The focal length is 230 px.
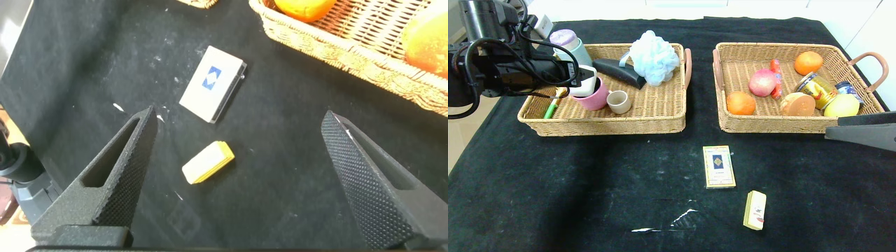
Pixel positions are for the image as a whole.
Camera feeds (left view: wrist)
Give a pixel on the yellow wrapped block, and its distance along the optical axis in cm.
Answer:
(208, 162), 30.0 cm

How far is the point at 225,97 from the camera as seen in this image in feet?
1.06

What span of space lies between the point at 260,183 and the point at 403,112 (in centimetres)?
17.8

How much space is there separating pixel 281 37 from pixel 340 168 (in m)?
0.23

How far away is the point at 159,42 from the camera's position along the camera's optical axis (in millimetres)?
401

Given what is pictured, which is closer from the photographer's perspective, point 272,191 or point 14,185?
point 272,191

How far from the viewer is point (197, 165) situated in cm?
30.6

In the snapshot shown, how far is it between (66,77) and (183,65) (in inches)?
12.48

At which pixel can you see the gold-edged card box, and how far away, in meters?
(212,84), 0.328 meters

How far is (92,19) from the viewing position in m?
0.49

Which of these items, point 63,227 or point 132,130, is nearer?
point 63,227

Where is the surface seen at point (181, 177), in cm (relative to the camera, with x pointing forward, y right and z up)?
(35.1, -6.3, -7.7)

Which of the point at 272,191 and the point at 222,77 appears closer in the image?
the point at 272,191

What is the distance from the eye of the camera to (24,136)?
0.56 m

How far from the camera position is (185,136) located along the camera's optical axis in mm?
356

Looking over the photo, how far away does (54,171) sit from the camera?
0.49m

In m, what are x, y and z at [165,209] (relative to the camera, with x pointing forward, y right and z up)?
(0.356, -0.090, -0.128)

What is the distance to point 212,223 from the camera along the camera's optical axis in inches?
12.60

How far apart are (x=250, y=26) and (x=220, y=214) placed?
0.896 ft
